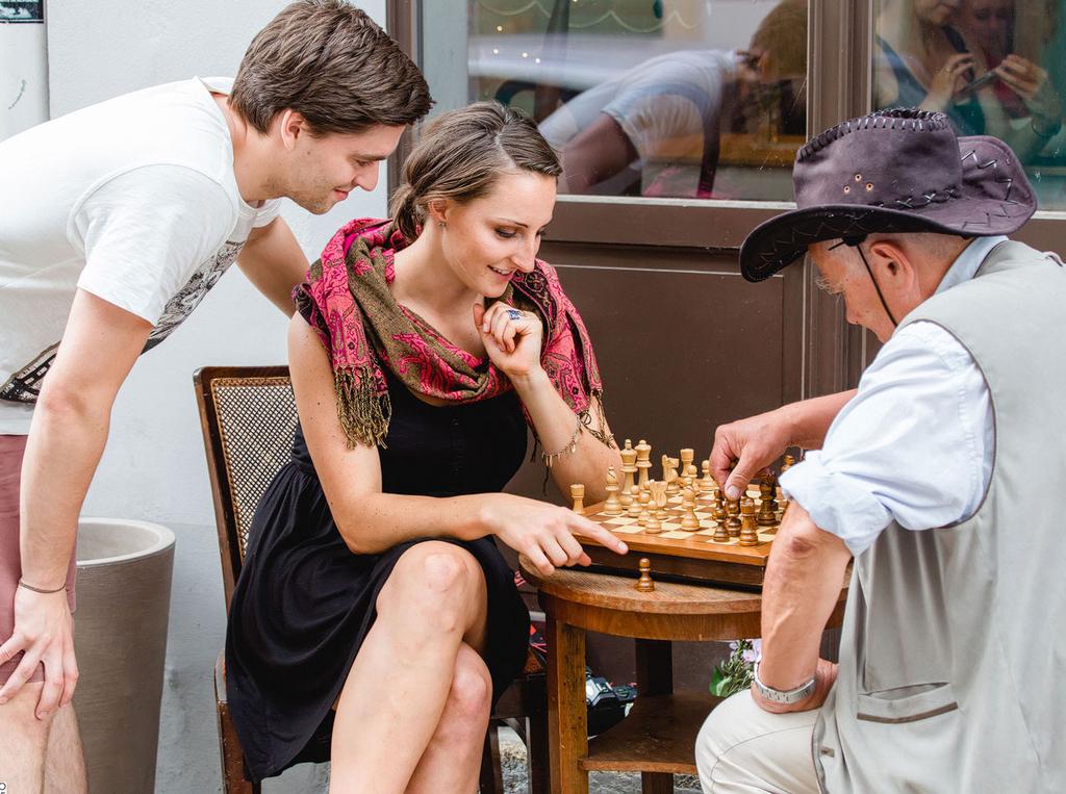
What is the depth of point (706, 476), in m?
2.942
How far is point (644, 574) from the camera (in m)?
2.521
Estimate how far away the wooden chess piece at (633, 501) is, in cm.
280.3
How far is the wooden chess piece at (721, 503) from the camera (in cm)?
268.6
